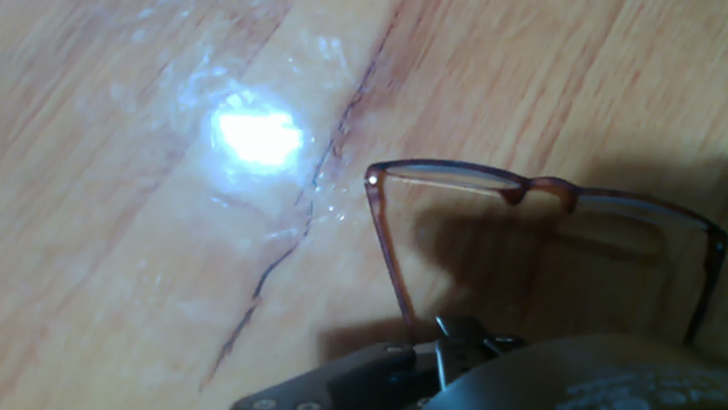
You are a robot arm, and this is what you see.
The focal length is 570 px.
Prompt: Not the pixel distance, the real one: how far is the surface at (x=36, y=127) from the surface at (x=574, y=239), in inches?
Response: About 8.3 inches

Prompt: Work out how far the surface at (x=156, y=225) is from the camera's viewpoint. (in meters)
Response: About 0.220 meters

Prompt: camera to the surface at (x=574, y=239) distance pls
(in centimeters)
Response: About 22.9 centimeters

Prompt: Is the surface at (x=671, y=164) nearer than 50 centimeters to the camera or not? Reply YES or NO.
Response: YES

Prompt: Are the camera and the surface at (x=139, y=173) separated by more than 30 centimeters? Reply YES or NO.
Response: NO

